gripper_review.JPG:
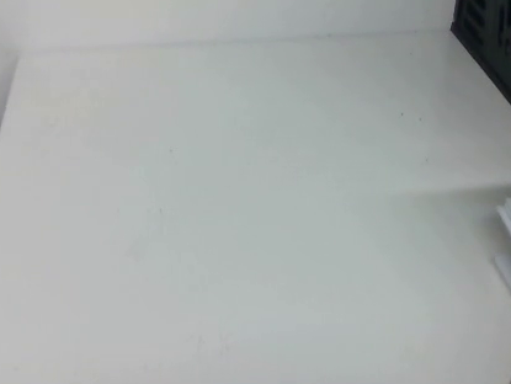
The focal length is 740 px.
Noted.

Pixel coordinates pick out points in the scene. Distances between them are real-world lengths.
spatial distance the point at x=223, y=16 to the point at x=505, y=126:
23.4 centimeters
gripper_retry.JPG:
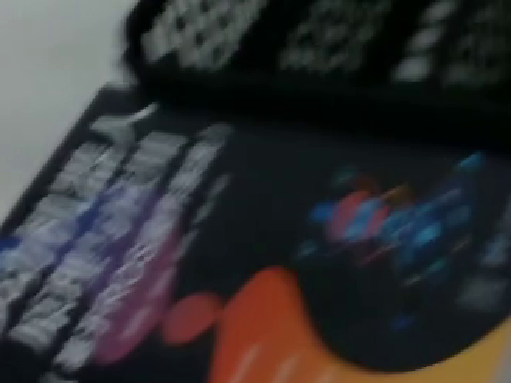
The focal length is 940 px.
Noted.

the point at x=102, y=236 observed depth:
44.5 centimeters
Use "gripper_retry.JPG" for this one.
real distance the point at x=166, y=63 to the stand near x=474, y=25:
17.0 centimeters
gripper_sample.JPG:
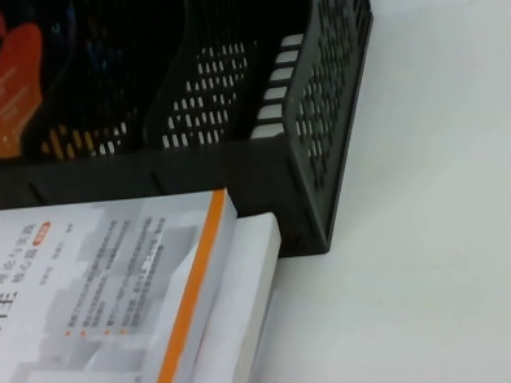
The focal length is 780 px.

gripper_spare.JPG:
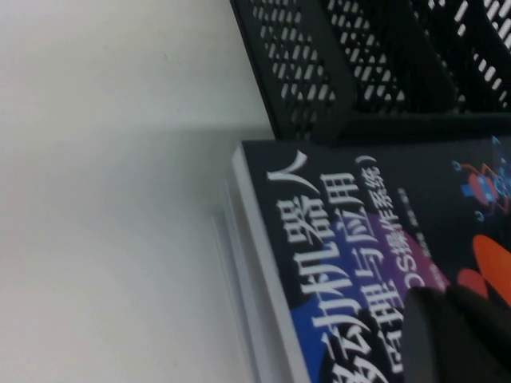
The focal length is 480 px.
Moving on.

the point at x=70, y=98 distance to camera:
38.5 centimeters
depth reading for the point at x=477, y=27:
50.3 centimeters
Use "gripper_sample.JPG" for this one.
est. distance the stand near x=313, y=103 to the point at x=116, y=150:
17.7 centimeters
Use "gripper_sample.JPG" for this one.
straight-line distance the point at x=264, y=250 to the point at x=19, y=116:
19.0 centimeters
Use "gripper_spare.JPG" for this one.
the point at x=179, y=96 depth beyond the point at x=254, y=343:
11.3 centimeters
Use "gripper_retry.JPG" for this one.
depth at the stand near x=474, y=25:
51.2 centimeters
